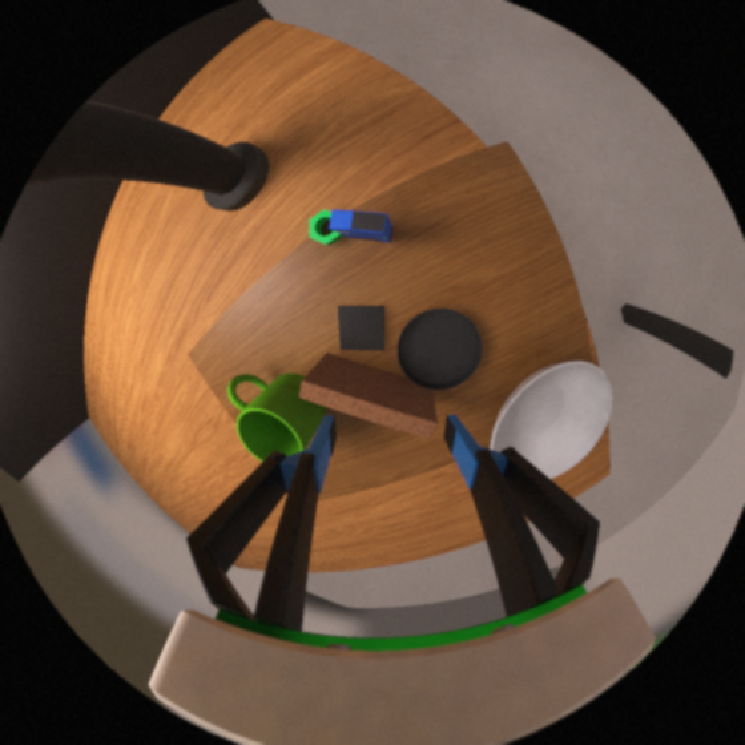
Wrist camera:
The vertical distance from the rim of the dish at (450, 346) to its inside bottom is 1.0 centimeters.
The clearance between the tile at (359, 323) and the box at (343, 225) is 6.4 centimeters.
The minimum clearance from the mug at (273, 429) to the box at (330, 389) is 2.6 centimeters.
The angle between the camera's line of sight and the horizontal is 64°.
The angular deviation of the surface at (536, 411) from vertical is 90°.
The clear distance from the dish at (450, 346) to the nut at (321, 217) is 10.8 centimeters.
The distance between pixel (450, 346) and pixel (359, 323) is 9.9 centimeters.
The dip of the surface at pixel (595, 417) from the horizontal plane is 60°.
